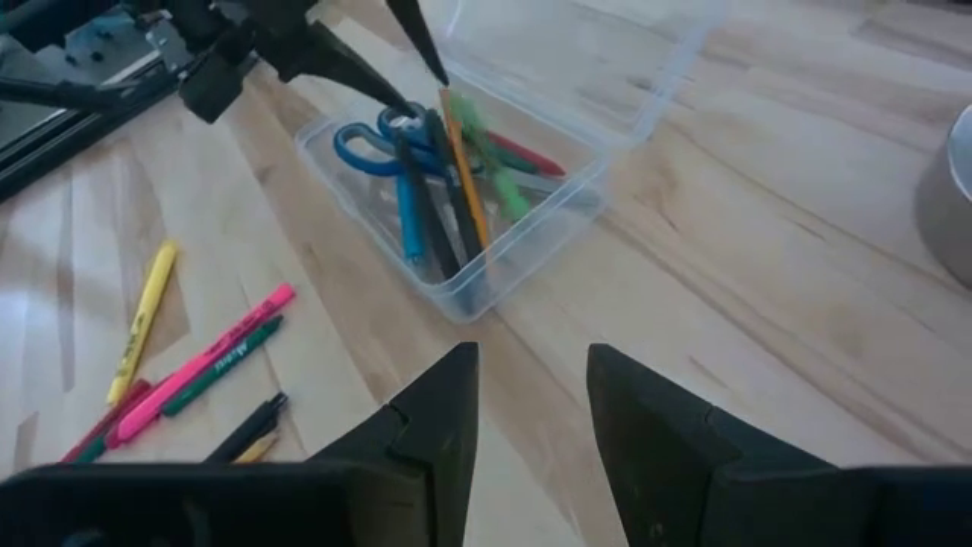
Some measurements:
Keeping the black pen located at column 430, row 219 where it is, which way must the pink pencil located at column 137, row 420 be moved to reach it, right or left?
right

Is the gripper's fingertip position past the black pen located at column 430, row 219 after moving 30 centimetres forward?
Yes

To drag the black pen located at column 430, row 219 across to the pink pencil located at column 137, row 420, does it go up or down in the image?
down

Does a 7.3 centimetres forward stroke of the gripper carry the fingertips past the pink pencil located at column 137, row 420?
No

